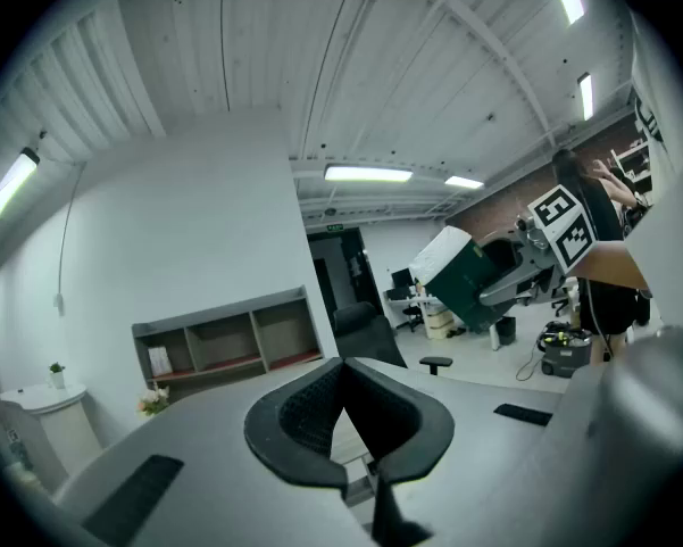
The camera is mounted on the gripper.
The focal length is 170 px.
How far is the point at 346,275 from where the picture was taken?
=> 3.95 meters
Distance to the point at 380,237 exceeds distance to the point at 376,166 by how much?
=> 2.38 meters
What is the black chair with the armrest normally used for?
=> It is used for sitting on, usually at a desk.
Compare the depth of the point at 482,228 and the point at 196,331; which is closer to the camera?
=> the point at 196,331
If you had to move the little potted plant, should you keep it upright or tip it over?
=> Upright
I'd like the distance from the camera to the grey shelf seen at 226,347.
=> 0.74 meters
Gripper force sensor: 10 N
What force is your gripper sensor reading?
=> 10 N
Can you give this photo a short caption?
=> Robot gripper in a white-walled office
